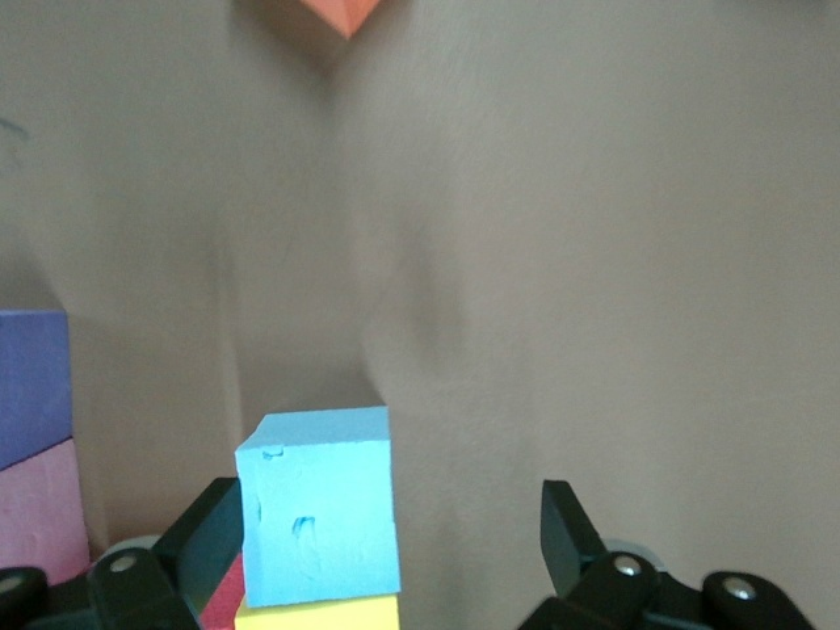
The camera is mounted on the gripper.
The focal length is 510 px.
- Working up from the photo's lower edge, would the placed light blue block near (318, 505) be met later than the purple block near (28, 389)?
(A) yes
(B) no
- B
- In a left-right flipped copy of this picture, which side would the placed light blue block near (318, 505) be on relative to the purple block near (28, 389), right or left?
(A) right
(B) left
- B
- Which horizontal direction in the camera image points from the placed light blue block near (318, 505) toward the purple block near (28, 389): left or right?
(A) left
(B) right
- A
